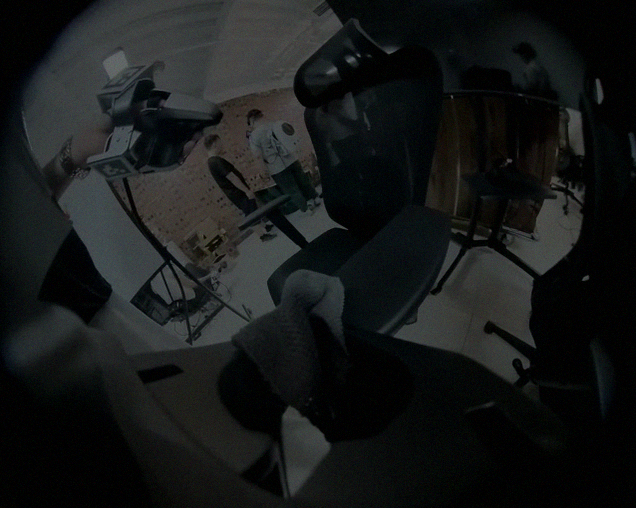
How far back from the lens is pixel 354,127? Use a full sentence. Pixel 354,127 lies at roughly 37 cm from the camera.
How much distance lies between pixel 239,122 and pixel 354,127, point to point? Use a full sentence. A string stretched from pixel 239,122 to pixel 354,127 would measure 321 cm.
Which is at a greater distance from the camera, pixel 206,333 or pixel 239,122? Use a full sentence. Of the two, pixel 206,333 and pixel 239,122, the farther is pixel 239,122.
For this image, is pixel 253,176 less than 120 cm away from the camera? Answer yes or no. No
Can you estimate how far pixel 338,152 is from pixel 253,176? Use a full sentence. In the real scene, pixel 253,176 and pixel 338,152 are separated by 274 cm, point to point.
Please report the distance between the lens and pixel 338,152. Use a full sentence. Measured from the camera, pixel 338,152 is 47 cm away.
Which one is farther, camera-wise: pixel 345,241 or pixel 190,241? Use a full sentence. In this photo, of pixel 345,241 and pixel 190,241, the more distant one is pixel 190,241.
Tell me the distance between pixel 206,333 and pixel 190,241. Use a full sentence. From pixel 206,333 to pixel 190,241 it is 140 cm.
